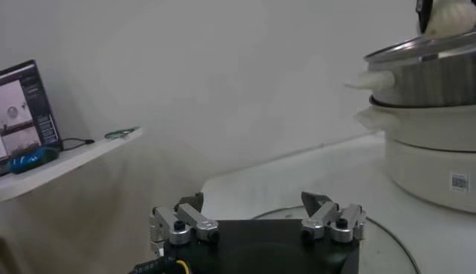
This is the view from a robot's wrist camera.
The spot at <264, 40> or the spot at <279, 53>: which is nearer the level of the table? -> Of the spot at <264, 40> and the spot at <279, 53>, the spot at <279, 53> is lower.
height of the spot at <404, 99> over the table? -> Measured up from the table, the spot at <404, 99> is at 0.155 m.
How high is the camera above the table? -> The camera is 0.246 m above the table.
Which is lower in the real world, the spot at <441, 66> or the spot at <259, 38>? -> The one that's lower is the spot at <441, 66>.
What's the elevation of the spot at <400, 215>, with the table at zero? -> Measured up from the table, the spot at <400, 215> is at 0.000 m.
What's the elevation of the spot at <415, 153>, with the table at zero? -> Measured up from the table, the spot at <415, 153> is at 0.078 m.
